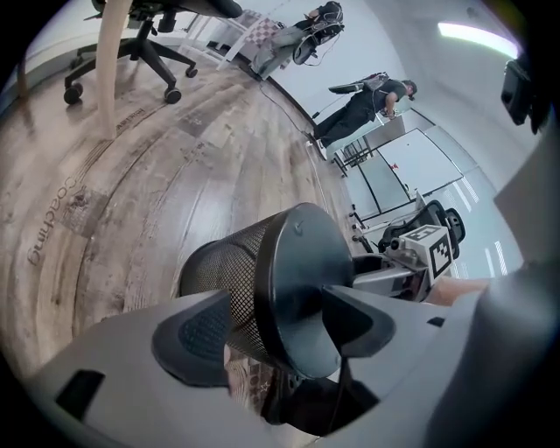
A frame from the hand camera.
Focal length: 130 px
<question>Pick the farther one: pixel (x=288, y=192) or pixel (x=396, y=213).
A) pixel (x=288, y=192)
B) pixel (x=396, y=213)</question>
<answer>B</answer>
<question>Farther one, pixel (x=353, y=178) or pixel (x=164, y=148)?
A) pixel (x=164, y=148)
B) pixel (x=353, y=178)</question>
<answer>B</answer>
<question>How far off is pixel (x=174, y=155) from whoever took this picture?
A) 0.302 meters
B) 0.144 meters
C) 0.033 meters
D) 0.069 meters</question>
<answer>A</answer>
